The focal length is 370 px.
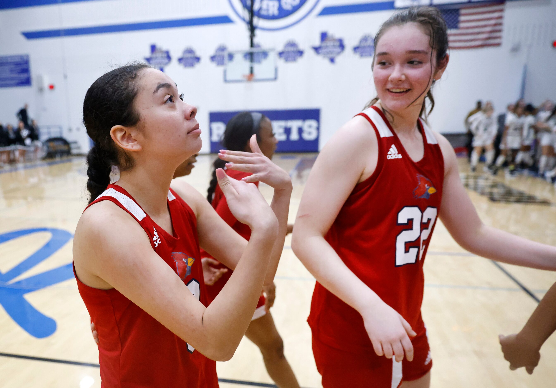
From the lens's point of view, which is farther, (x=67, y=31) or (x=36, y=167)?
(x=67, y=31)

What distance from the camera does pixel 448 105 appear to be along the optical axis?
12.7 meters

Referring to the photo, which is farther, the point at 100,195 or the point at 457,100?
the point at 457,100

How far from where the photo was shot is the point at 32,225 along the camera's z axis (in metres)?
5.36

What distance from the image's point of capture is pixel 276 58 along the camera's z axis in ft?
43.7

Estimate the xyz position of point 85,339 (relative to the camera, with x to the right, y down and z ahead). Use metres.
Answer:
(-1.43, 1.08, 2.72)

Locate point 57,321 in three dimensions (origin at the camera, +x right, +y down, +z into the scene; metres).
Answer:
(-1.77, 1.03, 2.95)

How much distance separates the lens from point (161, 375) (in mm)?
1049

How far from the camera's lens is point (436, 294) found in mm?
3377

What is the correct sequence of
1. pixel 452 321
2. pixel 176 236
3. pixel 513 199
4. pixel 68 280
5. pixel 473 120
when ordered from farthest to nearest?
pixel 473 120 > pixel 513 199 > pixel 68 280 > pixel 452 321 > pixel 176 236

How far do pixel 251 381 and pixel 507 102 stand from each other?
13366 millimetres

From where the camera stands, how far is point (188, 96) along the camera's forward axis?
45.6 ft

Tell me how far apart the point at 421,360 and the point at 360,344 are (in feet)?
0.94

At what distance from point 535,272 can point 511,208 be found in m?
2.62

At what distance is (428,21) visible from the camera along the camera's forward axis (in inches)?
46.8

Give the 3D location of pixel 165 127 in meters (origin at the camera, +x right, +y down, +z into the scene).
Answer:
(-0.32, -0.19, 1.03)

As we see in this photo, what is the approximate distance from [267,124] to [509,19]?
1317cm

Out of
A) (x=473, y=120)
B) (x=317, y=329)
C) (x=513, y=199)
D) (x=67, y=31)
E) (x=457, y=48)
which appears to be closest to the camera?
(x=317, y=329)

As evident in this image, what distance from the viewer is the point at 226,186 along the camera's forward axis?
97 cm

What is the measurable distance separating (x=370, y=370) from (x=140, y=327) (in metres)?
0.78

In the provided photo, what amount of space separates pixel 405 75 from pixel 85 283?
1138mm

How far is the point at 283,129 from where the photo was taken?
13.6m

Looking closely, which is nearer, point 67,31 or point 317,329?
point 317,329
